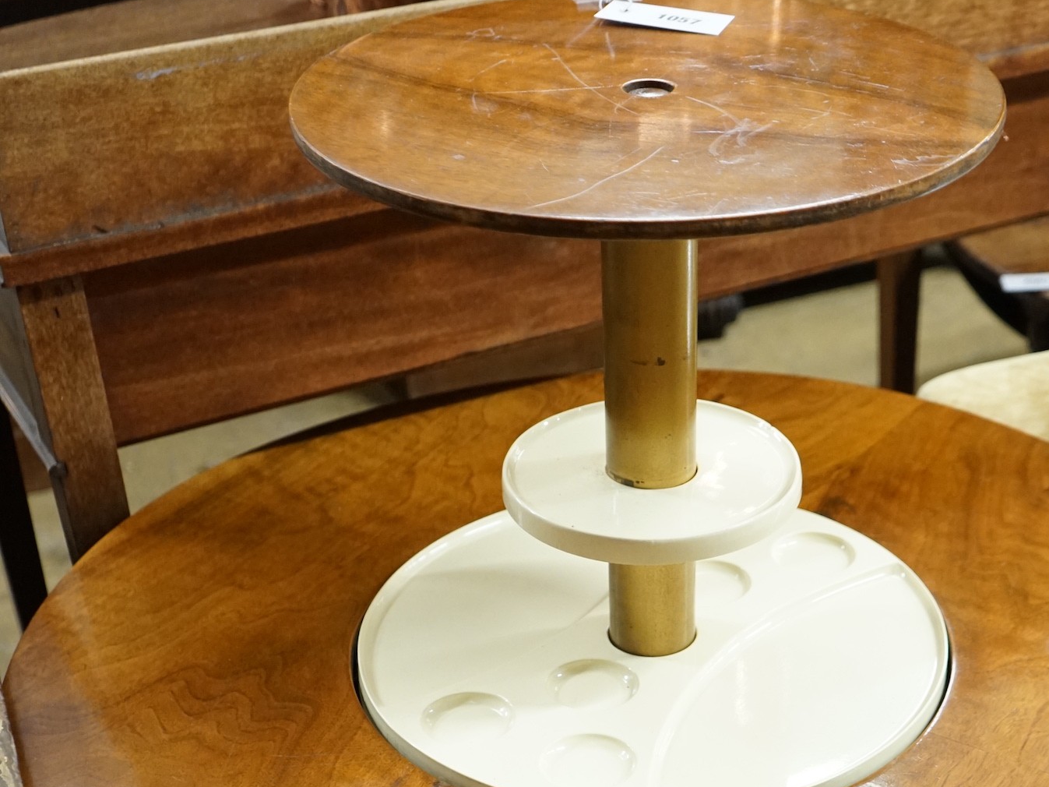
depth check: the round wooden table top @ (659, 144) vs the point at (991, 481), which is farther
The point at (991, 481)
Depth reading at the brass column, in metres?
1.51m
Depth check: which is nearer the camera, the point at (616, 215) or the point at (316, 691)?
The point at (616, 215)
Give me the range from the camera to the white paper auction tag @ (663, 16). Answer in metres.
1.60m
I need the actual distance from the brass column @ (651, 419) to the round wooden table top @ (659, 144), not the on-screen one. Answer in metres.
0.18m
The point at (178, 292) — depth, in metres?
1.76m
